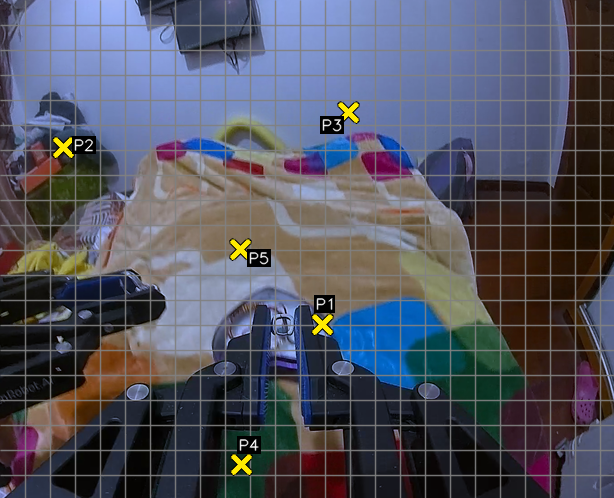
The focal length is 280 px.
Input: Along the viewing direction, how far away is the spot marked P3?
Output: 1284 mm
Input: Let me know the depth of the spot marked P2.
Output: 1063 mm
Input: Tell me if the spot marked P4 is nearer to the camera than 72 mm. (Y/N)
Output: N
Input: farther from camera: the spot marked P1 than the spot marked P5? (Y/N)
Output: N
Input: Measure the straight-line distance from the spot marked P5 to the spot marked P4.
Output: 257 mm
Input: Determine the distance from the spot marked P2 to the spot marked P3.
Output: 1623 mm
